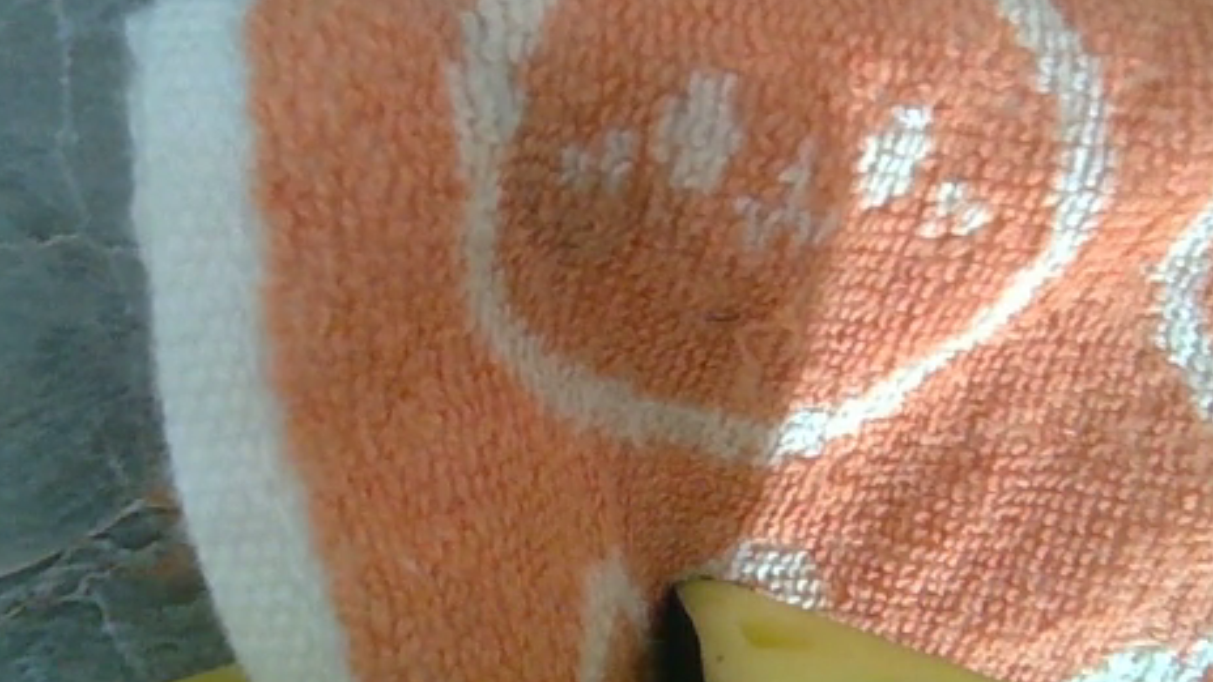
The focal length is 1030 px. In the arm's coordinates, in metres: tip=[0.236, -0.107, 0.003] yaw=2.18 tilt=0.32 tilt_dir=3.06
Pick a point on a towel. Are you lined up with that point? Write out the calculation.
Towel: at (908, 283)
Where the gripper would land: (538, 639)
Error right in the image ≈ 0.030 m
Error up in the image ≈ 0.034 m
Image right, in the arm's axes = (cos(yaw), sin(yaw)) = (cos(2.18), sin(2.18)) = (-0.572, 0.820)
Image up, in the arm's axes = (-sin(yaw), cos(yaw)) = (-0.820, -0.572)
Move = error right × image right + error up × image up = 0.030 × (-0.572, 0.820) + 0.034 × (-0.820, -0.572) = (-0.045, 0.005) m
Target = tip + move = (0.236, -0.107) + (-0.045, 0.005) = (0.191, -0.102) m
Distance to move = √((-0.045)² + 0.005²) = 0.045 m
Lined up (within 0.02 m)? 0.045 ≥ 0.02, so no
